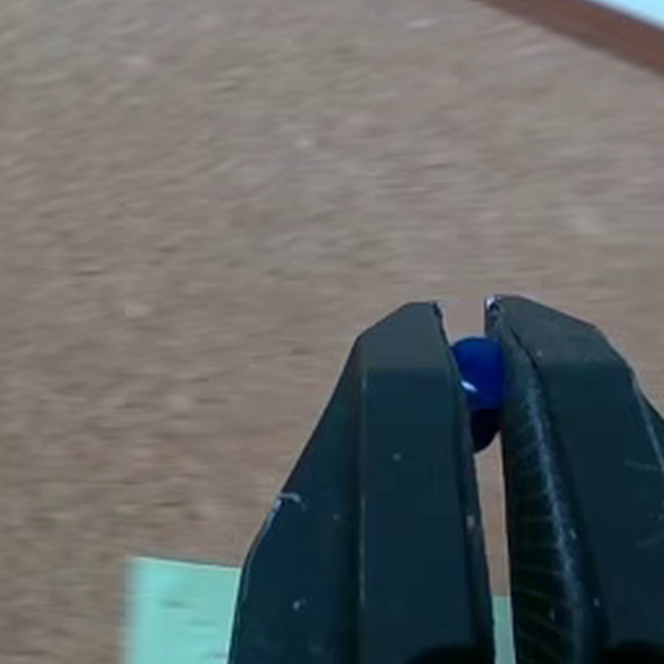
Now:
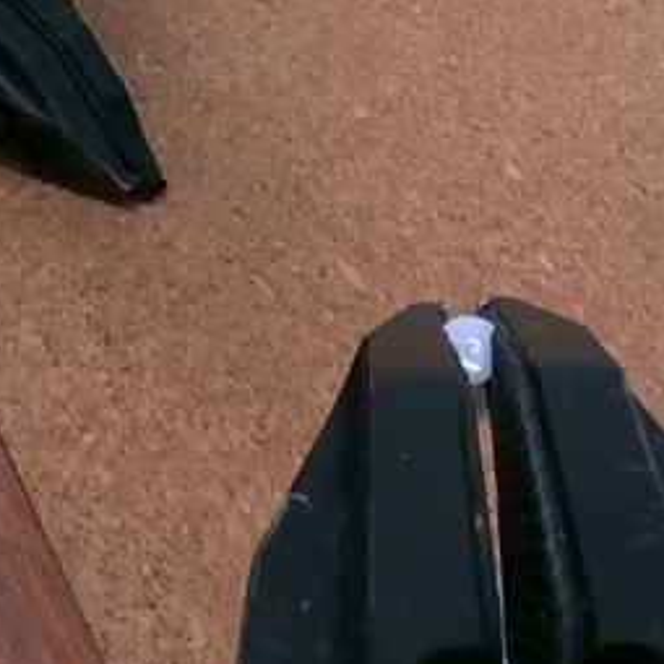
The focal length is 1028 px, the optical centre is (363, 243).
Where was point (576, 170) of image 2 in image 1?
[204, 281]
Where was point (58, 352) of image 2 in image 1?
out of view
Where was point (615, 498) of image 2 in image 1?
on the gripper
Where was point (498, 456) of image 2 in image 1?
on the gripper
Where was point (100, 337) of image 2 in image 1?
out of view
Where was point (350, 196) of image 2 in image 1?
out of view
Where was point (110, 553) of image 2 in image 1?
out of view
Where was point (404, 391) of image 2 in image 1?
on the gripper
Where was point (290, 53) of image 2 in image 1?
out of view
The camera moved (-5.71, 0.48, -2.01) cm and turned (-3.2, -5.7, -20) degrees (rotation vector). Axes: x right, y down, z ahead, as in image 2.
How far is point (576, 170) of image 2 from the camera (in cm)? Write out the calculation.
In image 1: (204, 281)
Lens distortion: small
With the camera's turn undone = (204, 281) rotated by (3.2, 5.7, 20) degrees = (312, 186)
Disparity in x = 312 - 576 = -264 px
Pixels from centre = 312 - 363 = -51 px
Depth = (focal length × move right - pixels from centre × move ahead) / disparity = (1028 × (-5.71) - (-51) × (-2.01)) / (-264) = (-5869.88 - 102.51) / (-264) = -5972.39 / (-264) = 22.6 cm
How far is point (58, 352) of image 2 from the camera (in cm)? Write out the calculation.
In image 1: out of view, so can't triangulate
Depth by eye ≈ 17.2 cm
